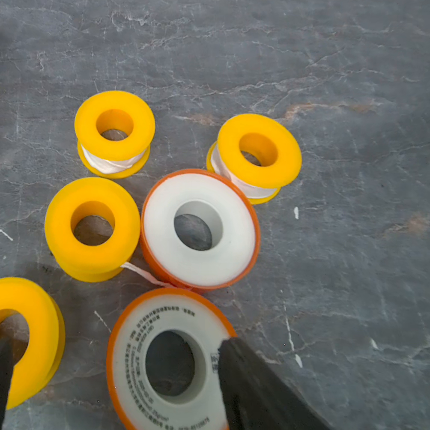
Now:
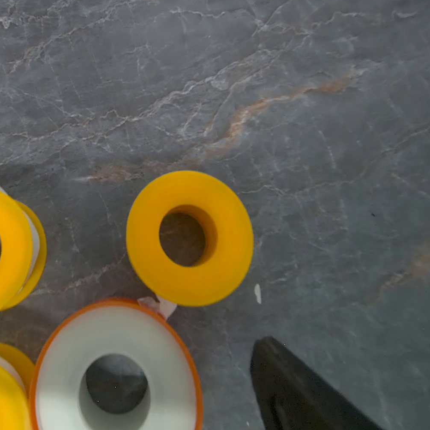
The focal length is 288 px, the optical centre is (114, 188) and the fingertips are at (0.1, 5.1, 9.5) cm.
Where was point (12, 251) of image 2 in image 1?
[141, 130]
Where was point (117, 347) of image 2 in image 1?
[203, 199]
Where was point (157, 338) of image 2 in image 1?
[231, 200]
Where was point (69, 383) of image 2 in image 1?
[169, 210]
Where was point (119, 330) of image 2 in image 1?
[206, 189]
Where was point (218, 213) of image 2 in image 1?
[279, 142]
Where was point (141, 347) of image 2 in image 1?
[219, 202]
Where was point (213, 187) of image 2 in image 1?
[277, 127]
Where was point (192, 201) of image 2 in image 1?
[262, 132]
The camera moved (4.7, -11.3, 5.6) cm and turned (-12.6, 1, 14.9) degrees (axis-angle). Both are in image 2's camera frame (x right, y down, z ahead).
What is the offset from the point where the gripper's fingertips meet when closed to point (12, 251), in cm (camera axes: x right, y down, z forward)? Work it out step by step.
Match in image 1: (141, 130)
Lens distortion: small
Without the rotation = (141, 130) rotated by (12.6, -1, -14.9) degrees = (112, 56)
Shift in y = 56 - 251 = -195 px
Pixels from centre = 56 - 188 = -132 px
Depth = (focal length * move down - pixels from centre * move ahead) / shift = (288 * (-11.3) - (-132) * 5.6) / (-195) = (-3254.4 - (-739.2)) / (-195) = -2515.2 / (-195) = 12.9 cm
Right of the camera: about -4.6 cm
Down from the camera: about 2.6 cm
From the fingertips = (right, down, depth) - fingertips = (-4.6, 2.6, 12.9) - (0.1, 5.1, 9.5) = (-4.7, -2.5, 3.4) cm
Between the fingers? no
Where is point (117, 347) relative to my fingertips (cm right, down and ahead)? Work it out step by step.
Match in image 1: (203, 199)
Lens distortion: small
Without the rotation = (203, 199) rotated by (12.6, -1, -14.9) degrees = (191, 113)
Shift in y = 113 - 347 = -234 px
Pixels from centre = 113 - 188 = -75 px
Depth = (focal length * move down - pixels from centre * move ahead) / shift = (288 * (-11.3) - (-75) * 5.6) / (-234) = (-3254.4 - (-420)) / (-234) = -2834.4 / (-234) = 12.1 cm
Right of the camera: about 0.2 cm
Down from the camera: about 6.2 cm
From the fingertips = (right, down, depth) - fingertips = (0.2, 6.2, 12.1) - (0.1, 5.1, 9.5) = (0.1, 1.1, 2.6) cm
Between the fingers? no
